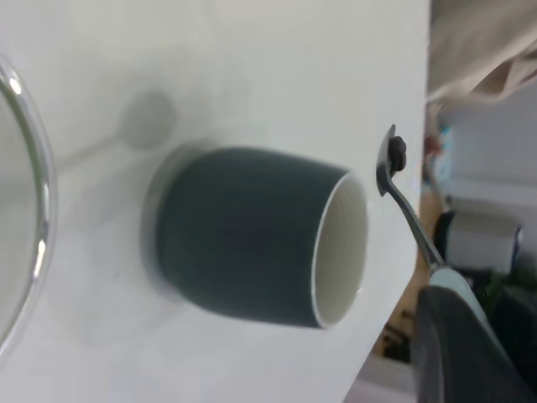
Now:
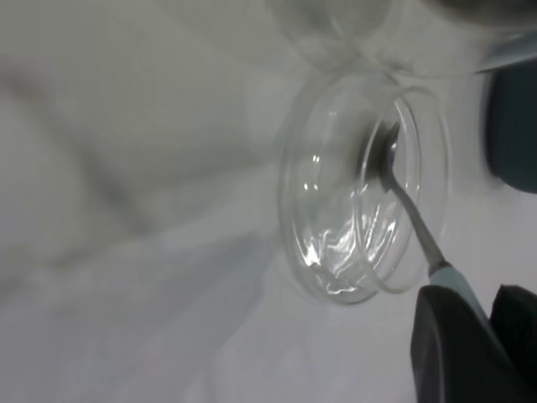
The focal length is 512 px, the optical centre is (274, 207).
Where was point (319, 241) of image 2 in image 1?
out of view
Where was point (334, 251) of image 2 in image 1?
out of view
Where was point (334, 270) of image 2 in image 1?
out of view
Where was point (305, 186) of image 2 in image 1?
out of view
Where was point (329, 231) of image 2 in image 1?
out of view
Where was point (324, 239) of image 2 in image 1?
out of view
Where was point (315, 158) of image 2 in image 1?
out of view
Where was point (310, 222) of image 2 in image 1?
out of view
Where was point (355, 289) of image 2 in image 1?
out of view
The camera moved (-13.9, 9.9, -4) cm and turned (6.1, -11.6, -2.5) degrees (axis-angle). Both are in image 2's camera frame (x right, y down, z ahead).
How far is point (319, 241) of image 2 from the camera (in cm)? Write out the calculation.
Same point in image 1: out of view, so can't triangulate
Depth ≈ 19.0 cm
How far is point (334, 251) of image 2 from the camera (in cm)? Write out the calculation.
Same point in image 1: out of view, so can't triangulate
Depth ≈ 19.9 cm
